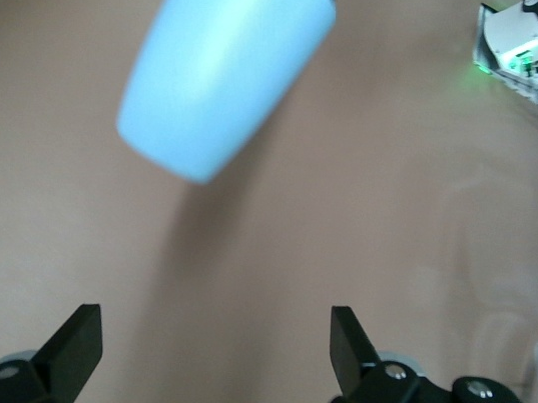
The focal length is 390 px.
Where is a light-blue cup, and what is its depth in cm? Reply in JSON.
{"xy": [246, 12], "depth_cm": 19.9}
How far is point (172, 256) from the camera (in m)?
0.538
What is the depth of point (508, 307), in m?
0.708
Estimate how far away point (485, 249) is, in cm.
72.9
